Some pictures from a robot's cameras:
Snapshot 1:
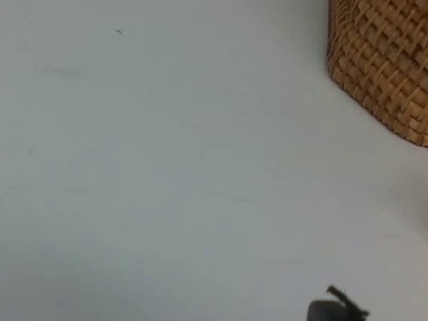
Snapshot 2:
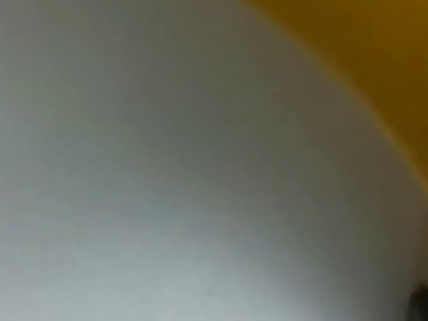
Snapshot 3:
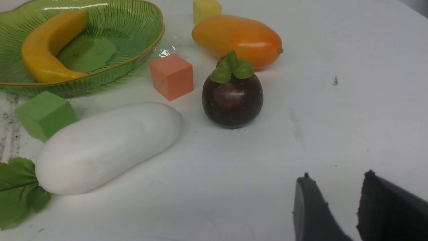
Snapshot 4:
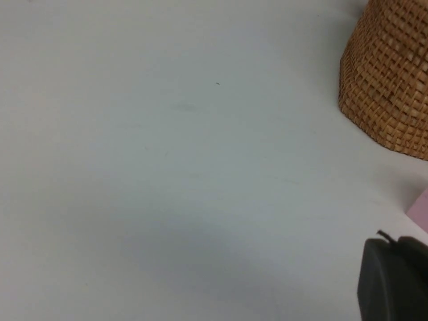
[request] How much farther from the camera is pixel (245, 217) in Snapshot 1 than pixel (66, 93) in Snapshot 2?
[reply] 19 cm
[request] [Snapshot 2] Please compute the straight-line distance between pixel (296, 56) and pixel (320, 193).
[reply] 2 cm
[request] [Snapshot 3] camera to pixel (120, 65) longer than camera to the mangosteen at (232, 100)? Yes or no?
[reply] yes
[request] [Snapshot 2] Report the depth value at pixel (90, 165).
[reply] 11 cm
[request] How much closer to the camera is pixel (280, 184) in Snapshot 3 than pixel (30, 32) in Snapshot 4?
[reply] 10 cm
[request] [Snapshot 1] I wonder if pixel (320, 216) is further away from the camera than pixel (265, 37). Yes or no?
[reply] no
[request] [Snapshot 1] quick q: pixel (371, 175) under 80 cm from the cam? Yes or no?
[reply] yes
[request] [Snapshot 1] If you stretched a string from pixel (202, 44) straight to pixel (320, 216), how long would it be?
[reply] 13 cm
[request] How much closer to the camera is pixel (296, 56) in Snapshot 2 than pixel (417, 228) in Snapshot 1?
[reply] 22 cm
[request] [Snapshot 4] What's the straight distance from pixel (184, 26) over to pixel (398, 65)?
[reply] 22 cm
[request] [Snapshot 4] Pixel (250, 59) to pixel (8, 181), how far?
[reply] 26 cm
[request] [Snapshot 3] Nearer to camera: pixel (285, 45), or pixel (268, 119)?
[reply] pixel (268, 119)
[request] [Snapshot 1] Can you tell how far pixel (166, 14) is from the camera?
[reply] 39 cm
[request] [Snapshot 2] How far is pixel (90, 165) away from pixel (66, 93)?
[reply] 1 cm
